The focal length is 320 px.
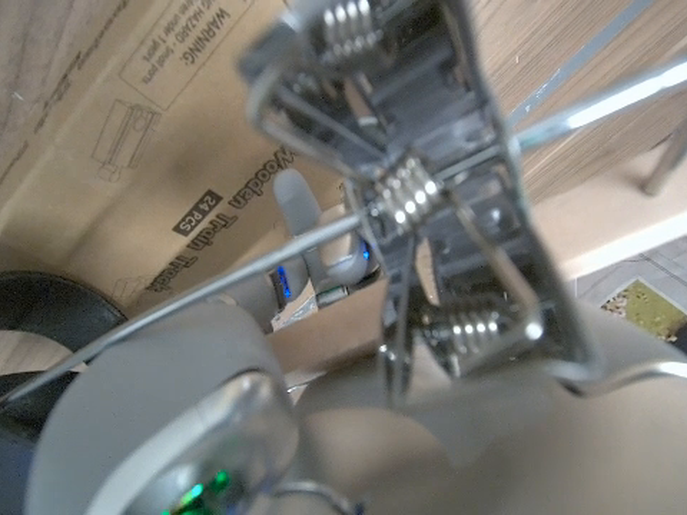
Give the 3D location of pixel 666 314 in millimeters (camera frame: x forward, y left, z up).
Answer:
(364, -387, -63)

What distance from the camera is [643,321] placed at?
14.85 inches

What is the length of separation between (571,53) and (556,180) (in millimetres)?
174

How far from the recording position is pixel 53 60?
17.1 centimetres

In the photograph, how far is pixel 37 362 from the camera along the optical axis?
1.020ft

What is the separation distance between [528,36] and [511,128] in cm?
7.9

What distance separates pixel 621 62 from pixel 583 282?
0.847 ft

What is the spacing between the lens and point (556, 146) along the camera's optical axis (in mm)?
371

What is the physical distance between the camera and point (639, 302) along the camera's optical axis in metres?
0.39

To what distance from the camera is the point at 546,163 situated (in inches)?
15.23

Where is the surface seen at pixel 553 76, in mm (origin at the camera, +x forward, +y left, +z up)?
(294, -197, 156)

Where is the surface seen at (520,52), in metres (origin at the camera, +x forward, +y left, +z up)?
(0.266, -0.149, 0.159)

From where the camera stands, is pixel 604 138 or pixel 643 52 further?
pixel 604 138

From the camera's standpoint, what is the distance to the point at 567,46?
27.9 cm

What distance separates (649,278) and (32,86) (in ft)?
1.98

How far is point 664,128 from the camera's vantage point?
1.408ft

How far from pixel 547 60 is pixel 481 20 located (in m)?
0.09

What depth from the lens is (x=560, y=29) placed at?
0.26 metres

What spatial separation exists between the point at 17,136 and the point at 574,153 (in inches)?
20.50
